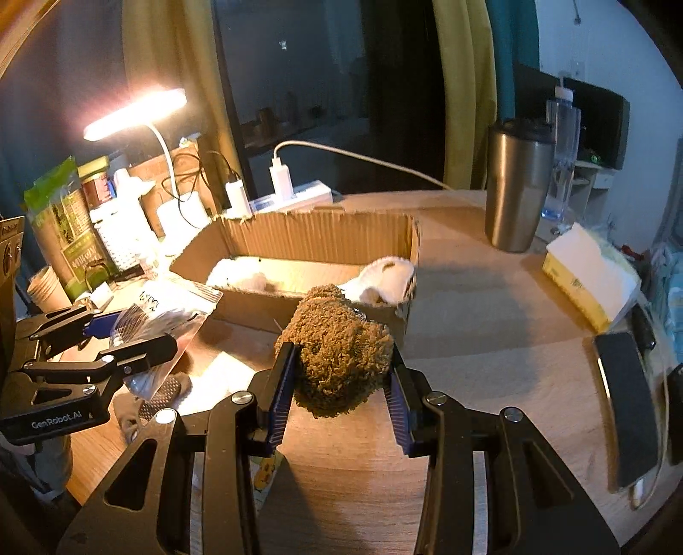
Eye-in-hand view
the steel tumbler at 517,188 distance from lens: 0.236 m
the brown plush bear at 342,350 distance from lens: 0.104 m
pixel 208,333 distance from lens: 0.266 m
